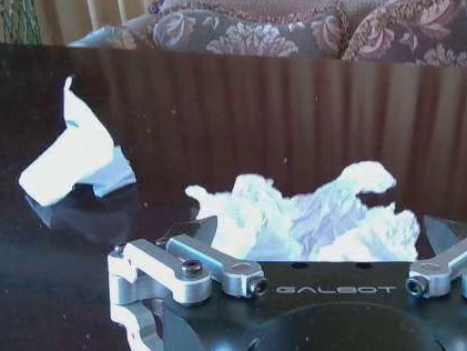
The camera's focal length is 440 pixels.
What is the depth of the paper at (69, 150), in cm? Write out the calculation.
Physical size ~ 6.3 cm
Endpoints: (20, 185), (103, 127)
Size in pixels = sqrt((103 - 20)**2 + (185 - 127)**2) = 101 px
Depth = focal length * physical size / size in pixels = 440 * 6.3 / 101 = 27.4 cm
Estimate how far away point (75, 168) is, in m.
0.264
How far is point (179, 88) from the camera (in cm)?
45.1
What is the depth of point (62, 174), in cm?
26.2
